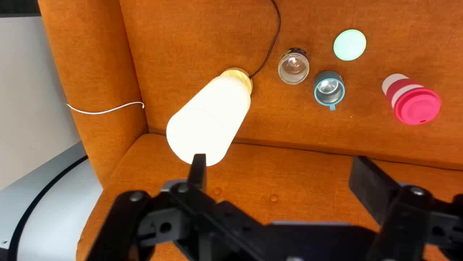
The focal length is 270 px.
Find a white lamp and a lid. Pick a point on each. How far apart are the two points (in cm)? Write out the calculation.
White lamp: at (203, 126), depth: about 57.6 cm
Lid: at (417, 108), depth: about 60.5 cm
Gap in the image plane: about 48.6 cm
Depth gap = 60.5 - 57.6 = 2.9 cm
Straight-line distance = sqrt(gap in the image plane^2 + depth gap^2) = sqrt(48.6^2 + 2.9^2) = 48.7 cm
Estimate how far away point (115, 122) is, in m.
1.003
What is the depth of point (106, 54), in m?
0.903
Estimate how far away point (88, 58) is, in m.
0.879
